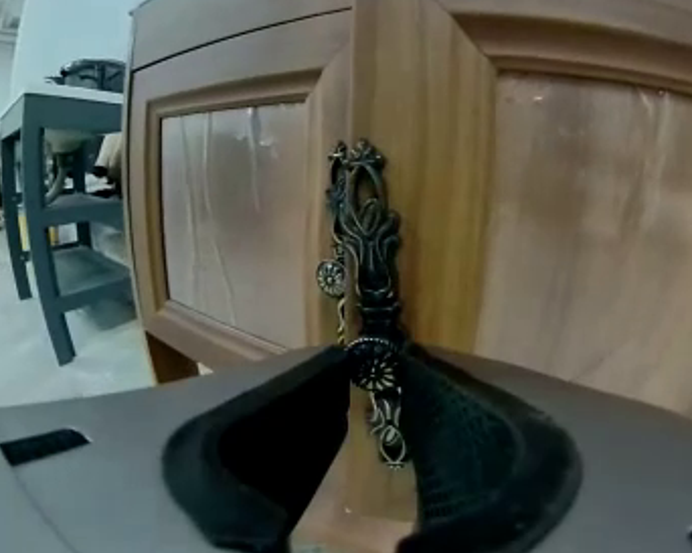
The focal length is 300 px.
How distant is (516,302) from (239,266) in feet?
0.636

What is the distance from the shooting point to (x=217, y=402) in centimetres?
7.6

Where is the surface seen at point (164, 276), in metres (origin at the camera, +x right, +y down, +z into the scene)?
(-0.182, 0.007, 0.295)

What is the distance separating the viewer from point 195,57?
193mm

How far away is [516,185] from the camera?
0.123 metres

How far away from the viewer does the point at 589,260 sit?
0.125 meters

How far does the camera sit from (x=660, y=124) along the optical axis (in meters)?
0.088

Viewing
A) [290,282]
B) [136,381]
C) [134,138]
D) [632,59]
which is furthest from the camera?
[136,381]

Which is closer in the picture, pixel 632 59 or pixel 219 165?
pixel 632 59

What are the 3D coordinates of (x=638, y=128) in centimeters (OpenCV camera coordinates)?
(13.8, -6.1, 9.4)

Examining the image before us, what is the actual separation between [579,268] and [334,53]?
0.177 meters

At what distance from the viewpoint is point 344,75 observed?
145mm

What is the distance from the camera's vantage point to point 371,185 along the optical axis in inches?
4.23

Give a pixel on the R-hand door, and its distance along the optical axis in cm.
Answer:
(644, 227), 11.0 cm

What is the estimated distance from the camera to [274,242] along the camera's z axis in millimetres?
214

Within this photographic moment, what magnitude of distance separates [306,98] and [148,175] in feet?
0.642

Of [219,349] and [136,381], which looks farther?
[136,381]

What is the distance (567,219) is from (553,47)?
0.272 feet
